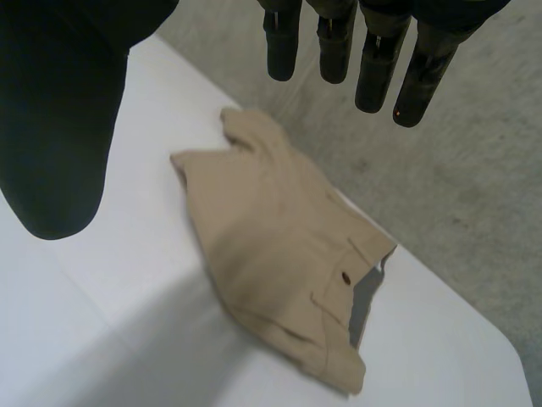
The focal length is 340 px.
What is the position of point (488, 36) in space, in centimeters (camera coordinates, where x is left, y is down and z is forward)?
(-35.5, -26.5, 53.2)

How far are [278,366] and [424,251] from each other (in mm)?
472

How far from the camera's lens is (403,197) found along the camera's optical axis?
66.0 cm

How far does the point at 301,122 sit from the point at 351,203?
204 millimetres

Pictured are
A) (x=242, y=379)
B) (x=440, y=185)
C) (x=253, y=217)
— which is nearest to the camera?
(x=242, y=379)

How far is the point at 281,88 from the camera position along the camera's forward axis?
0.72 metres

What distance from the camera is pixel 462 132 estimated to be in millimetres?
583

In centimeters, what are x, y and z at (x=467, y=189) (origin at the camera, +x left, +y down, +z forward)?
(-36.4, -2.0, 60.3)

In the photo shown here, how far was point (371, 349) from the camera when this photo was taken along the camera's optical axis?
39.4cm

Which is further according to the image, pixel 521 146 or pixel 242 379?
pixel 521 146

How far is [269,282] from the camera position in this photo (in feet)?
1.18

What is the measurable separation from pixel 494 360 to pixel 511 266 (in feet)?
0.56

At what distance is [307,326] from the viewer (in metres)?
0.34

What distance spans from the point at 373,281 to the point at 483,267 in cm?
26.7

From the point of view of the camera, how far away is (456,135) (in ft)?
1.93

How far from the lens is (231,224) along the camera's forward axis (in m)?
0.39

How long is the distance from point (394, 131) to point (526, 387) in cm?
47.7

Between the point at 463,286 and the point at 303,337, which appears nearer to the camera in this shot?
the point at 303,337

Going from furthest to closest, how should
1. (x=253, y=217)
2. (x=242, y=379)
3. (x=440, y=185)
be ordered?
(x=440, y=185) > (x=253, y=217) > (x=242, y=379)

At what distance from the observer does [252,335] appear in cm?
32.4

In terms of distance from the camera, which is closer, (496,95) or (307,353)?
(307,353)

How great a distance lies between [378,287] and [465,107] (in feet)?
1.14

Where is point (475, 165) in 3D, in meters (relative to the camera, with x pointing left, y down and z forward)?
(-0.368, -0.062, 0.587)
